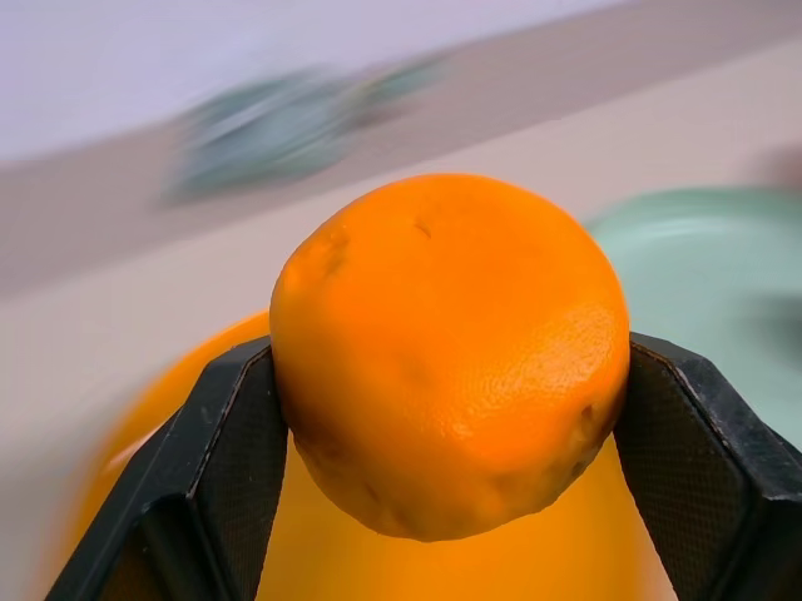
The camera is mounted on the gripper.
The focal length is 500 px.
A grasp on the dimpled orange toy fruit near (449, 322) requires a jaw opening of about 2.4 inches.
